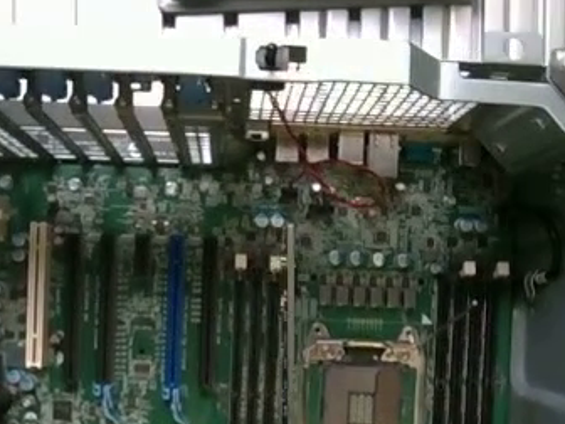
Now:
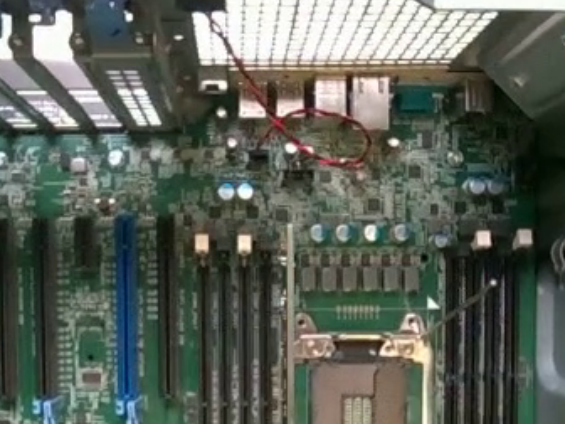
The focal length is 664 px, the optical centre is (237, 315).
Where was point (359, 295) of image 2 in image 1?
[366, 310]
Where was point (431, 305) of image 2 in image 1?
[425, 320]
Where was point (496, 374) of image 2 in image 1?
[477, 380]
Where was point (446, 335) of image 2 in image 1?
[436, 346]
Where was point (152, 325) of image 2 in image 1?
[194, 327]
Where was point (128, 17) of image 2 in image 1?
[208, 89]
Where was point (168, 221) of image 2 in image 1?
[213, 241]
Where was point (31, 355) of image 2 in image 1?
[92, 347]
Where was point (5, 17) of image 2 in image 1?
[115, 84]
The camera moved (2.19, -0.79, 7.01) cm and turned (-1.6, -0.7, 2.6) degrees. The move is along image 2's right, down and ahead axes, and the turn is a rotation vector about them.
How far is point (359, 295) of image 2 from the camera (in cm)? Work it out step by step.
In image 1: (366, 310)
Lens distortion: small
With the camera's turn undone = (366, 310) rotated by (1.6, 0.7, -2.6) degrees = (374, 285)
Parallax in x = 374 - 359 = 15 px
Pixels from centre = 374 - 237 = 137 px
Depth = (focal length * move right - pixels from centre * move ahead) / parallax = (664 * 2.19 - 137 * 7.01) / 15 = (1454.16 - 960.37) / 15 = 493.79 / 15 = 32.9 cm
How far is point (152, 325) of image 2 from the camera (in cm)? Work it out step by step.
In image 1: (194, 327)
Lens distortion: small
With the camera's turn undone = (194, 327) rotated by (1.6, 0.7, -2.6) degrees = (202, 310)
Parallax in x = 202 - 152 = 50 px
Pixels from centre = 202 - 237 = -35 px
Depth = (focal length * move right - pixels from centre * move ahead) / parallax = (664 * 2.19 - (-35) * 7.01) / 50 = (1454.16 - (-245.35)) / 50 = 1699.51 / 50 = 34.0 cm
